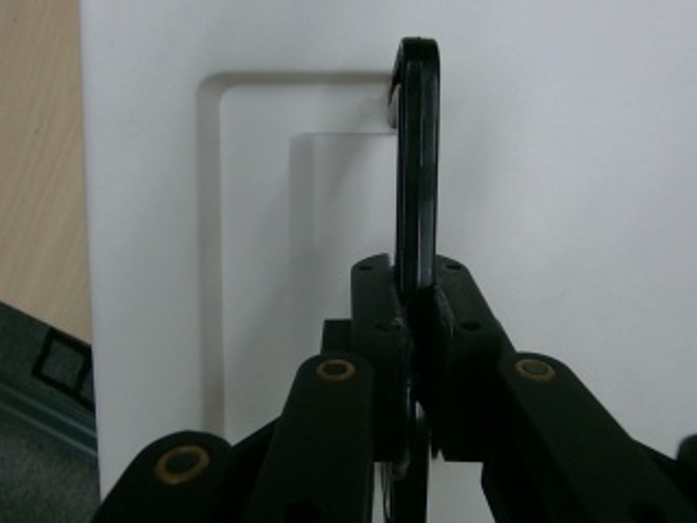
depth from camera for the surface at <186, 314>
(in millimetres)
175 millimetres.
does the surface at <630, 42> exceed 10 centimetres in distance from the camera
Yes.
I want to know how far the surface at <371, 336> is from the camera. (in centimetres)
About 8.0 centimetres from the camera.
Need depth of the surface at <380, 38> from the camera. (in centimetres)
The camera is 16.5 centimetres from the surface at <380, 38>.
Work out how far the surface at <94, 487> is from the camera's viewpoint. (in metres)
It's 1.134 metres away.
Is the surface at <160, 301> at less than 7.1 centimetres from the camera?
No.
